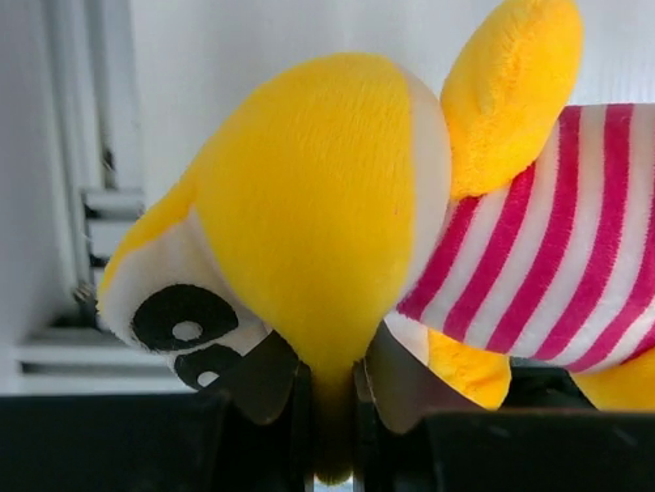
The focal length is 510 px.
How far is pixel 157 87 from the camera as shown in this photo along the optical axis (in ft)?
0.89

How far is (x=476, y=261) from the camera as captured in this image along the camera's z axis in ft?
0.38

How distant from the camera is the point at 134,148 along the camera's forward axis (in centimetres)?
29.1

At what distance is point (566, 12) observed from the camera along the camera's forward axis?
3.49 inches

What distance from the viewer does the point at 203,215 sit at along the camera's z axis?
98mm

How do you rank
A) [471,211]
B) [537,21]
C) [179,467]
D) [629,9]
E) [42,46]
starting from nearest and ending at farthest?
[179,467]
[537,21]
[471,211]
[629,9]
[42,46]

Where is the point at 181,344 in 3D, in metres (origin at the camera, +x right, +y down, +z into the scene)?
(-0.033, 0.022, 0.115)

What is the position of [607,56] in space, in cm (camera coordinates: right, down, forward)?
(14.4, -9.7, 25.8)

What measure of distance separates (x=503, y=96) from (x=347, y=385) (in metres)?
0.06

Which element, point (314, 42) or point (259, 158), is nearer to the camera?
point (259, 158)

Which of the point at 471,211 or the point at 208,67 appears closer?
the point at 471,211

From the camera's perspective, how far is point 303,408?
74 millimetres

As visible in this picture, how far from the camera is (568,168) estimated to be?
0.11 m

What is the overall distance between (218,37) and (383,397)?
238mm

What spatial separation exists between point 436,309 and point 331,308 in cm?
4.0

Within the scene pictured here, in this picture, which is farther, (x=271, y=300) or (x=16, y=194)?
(x=16, y=194)

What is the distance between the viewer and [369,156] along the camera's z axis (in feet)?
0.29

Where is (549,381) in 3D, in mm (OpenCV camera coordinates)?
(129, 79, 295)

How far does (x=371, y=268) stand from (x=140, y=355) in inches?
9.85

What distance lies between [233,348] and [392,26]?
204 millimetres

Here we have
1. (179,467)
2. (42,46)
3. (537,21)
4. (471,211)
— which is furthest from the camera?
(42,46)

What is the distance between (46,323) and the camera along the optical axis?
1.065 ft

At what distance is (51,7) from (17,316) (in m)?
0.18
